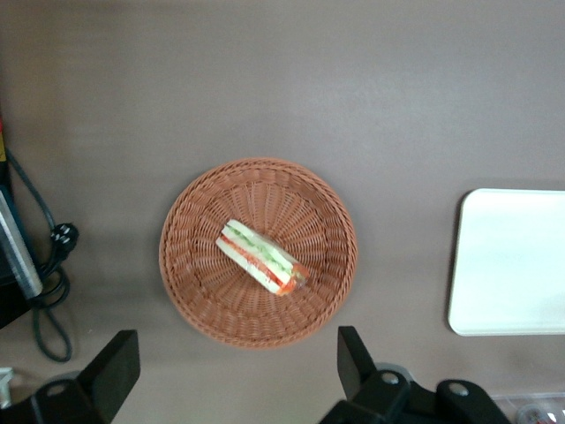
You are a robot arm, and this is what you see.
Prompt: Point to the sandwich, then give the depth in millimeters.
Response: <262, 258>, 462 mm

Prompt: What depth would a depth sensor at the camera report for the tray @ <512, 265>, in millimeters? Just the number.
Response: 610

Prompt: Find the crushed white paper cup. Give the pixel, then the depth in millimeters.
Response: crushed white paper cup not found

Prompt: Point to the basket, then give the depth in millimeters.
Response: <213, 314>, 538 mm

